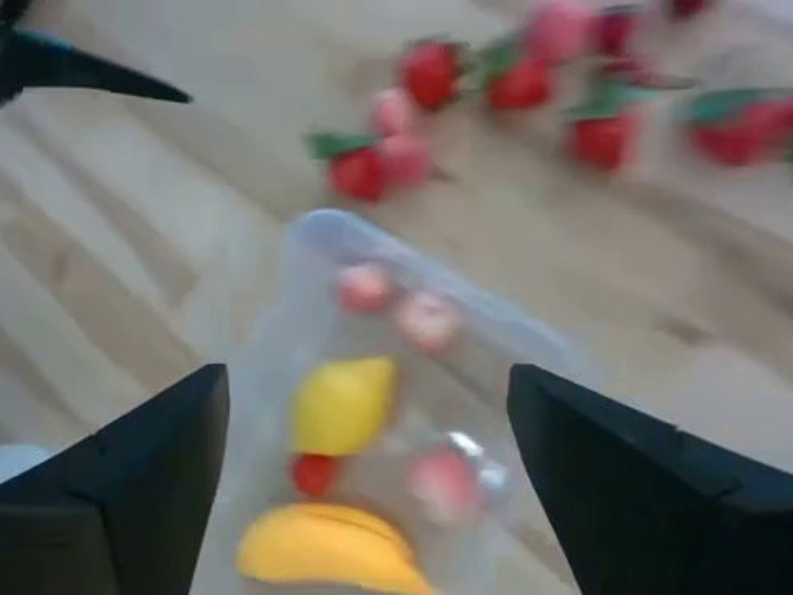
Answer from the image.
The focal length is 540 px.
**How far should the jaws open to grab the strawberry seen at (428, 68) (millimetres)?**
31mm

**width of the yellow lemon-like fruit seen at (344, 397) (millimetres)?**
47mm

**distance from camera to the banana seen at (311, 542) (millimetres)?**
258mm

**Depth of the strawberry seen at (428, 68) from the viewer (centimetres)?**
28.1cm

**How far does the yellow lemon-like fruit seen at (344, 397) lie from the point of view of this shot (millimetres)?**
263mm

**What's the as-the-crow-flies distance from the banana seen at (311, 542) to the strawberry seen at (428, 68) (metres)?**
0.246m

